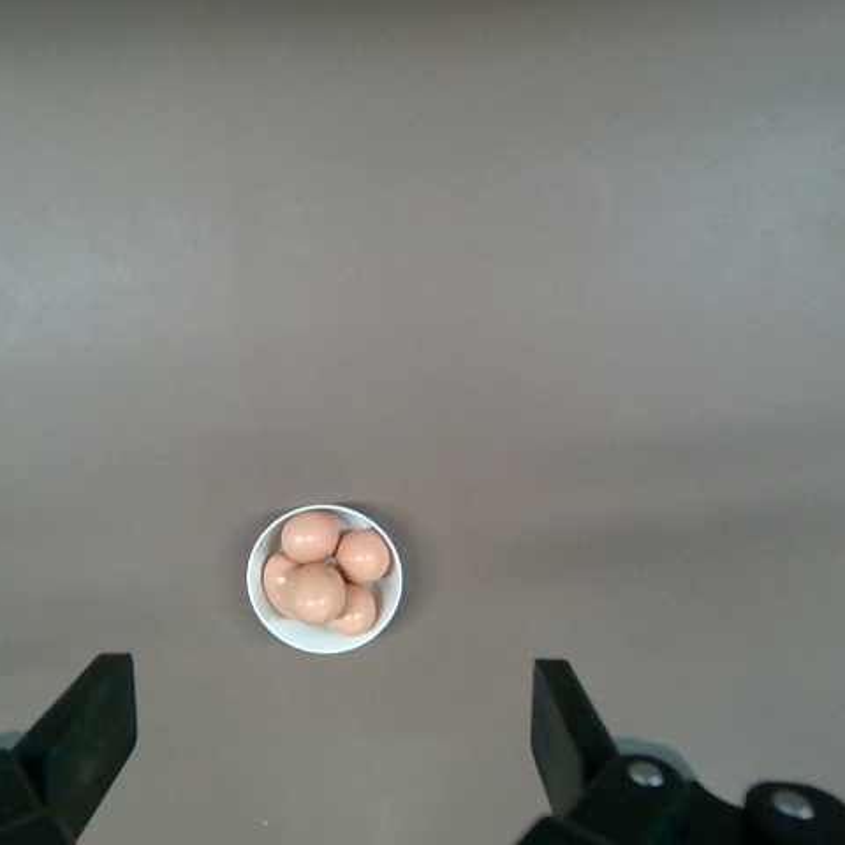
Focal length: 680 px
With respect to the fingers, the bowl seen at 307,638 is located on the left.
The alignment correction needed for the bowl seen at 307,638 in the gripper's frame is 4.6 cm to the left and 14.9 cm down.
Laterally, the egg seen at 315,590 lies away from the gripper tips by 3.5 cm to the left.
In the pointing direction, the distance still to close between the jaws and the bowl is 35.5 cm.
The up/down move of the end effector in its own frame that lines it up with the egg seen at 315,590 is 9.5 cm down.
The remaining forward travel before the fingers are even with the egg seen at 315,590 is 31.5 cm.
